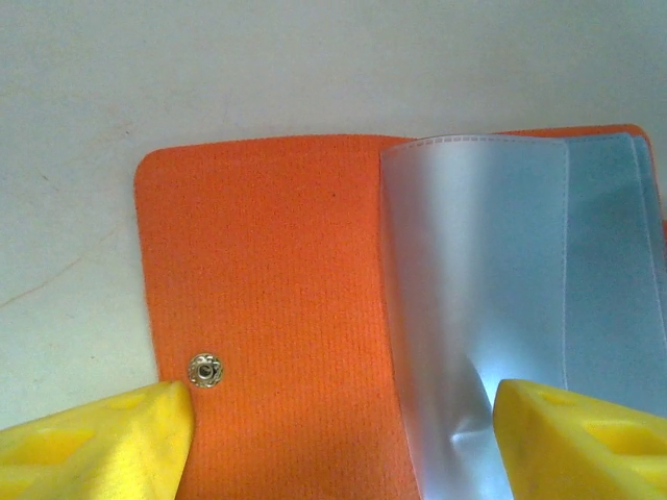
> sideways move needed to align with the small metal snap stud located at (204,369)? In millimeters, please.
left 31
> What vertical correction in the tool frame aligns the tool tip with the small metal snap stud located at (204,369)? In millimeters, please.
up 6
